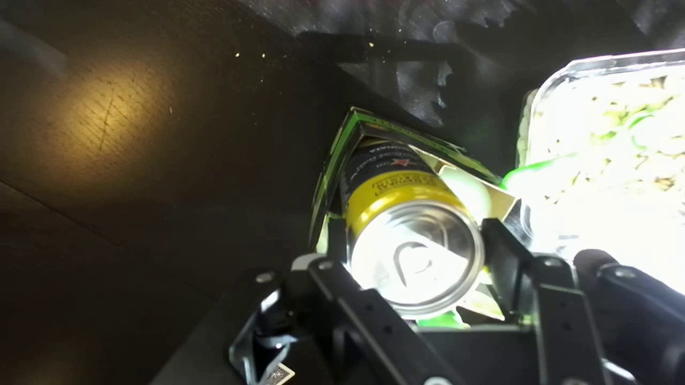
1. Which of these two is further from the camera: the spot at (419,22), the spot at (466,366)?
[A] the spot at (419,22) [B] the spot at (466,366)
[A] the spot at (419,22)
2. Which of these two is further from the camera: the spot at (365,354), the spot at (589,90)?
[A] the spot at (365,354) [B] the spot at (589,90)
[B] the spot at (589,90)
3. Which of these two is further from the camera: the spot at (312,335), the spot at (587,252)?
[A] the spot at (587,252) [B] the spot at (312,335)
[A] the spot at (587,252)
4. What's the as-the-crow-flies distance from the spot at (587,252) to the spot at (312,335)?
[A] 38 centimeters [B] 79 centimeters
[A] 38 centimeters
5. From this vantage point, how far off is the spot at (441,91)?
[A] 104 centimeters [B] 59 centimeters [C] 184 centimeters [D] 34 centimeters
[D] 34 centimeters
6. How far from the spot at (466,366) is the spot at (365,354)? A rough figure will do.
2 centimeters.
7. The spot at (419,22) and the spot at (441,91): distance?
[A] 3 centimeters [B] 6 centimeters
[B] 6 centimeters
